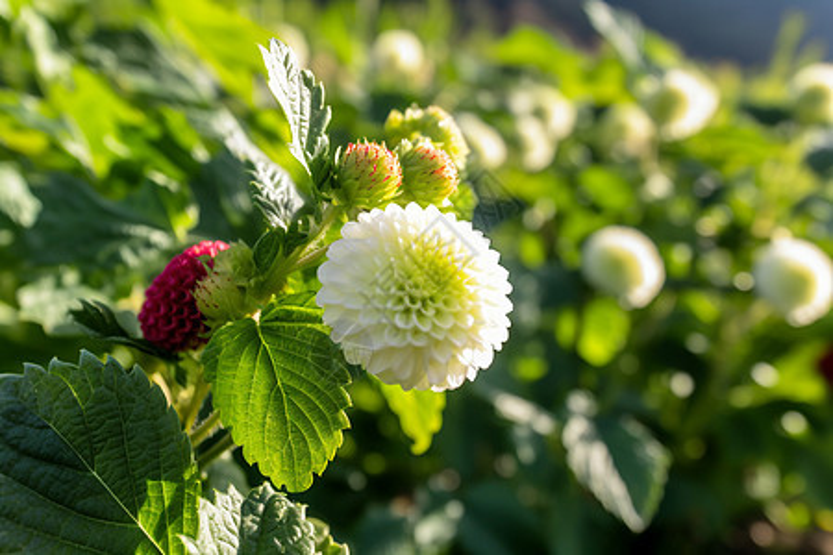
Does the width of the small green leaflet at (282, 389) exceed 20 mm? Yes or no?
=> yes
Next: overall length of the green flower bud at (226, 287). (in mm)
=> I'd put the green flower bud at (226, 287) at 24 mm.
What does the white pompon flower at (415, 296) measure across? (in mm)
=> Probably around 49 mm.
